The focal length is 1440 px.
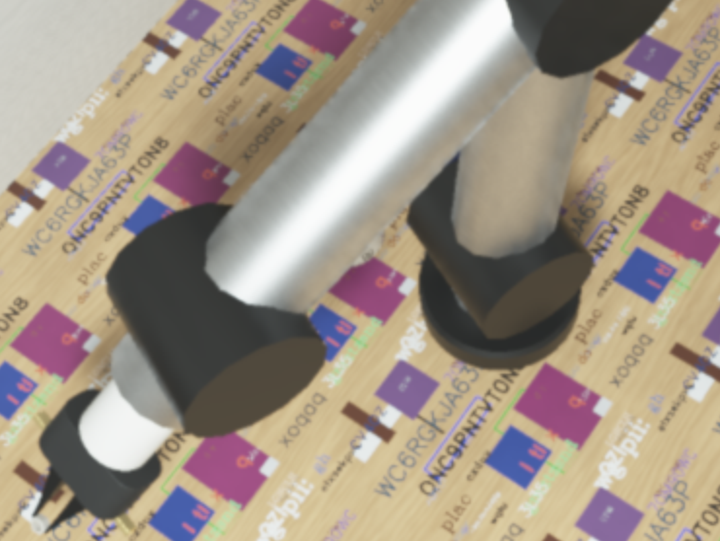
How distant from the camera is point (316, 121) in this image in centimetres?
86.2

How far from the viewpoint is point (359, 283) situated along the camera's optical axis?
1235 millimetres

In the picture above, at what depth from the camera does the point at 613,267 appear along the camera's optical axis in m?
1.219

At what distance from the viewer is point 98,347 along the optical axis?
1.232 meters

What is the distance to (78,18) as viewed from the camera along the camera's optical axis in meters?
1.267

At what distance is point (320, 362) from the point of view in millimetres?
922

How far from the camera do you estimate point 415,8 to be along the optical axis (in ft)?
2.744

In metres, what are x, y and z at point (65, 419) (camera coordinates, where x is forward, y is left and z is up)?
(0.998, 0.204, -0.103)

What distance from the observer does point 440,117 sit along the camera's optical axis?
0.831m

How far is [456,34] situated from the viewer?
0.813 meters
